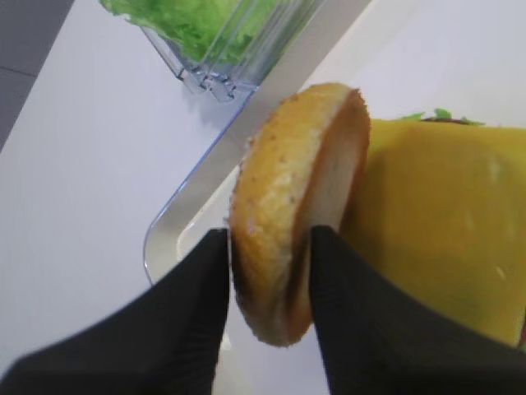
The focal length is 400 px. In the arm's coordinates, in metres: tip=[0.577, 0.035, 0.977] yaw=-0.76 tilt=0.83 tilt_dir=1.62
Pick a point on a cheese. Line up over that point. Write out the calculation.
Cheese: pixel (436, 223)
Going straight down, the gripper lands at: (267, 271)
Gap right in the picture ≈ 0.032 m
Gap up in the picture ≈ 0.015 m
Picture right, in the arm's axes = (cos(yaw), sin(yaw)) = (cos(-0.76), sin(-0.76)) = (0.725, -0.689)
Picture up, in the arm's axes = (-sin(yaw), cos(yaw)) = (0.689, 0.725)
Move = gap right · picture right + gap up · picture up = 0.032 · (0.725, -0.689) + 0.015 · (0.689, 0.725) = (0.034, -0.011) m
Goal = tip + move = (0.577, 0.035) + (0.034, -0.011) = (0.611, 0.024) m
Distance to move = √(0.034² + (-0.011)²) = 0.036 m
Lined up before the move (within 0.02 m)? 0.036 ≥ 0.02, so no
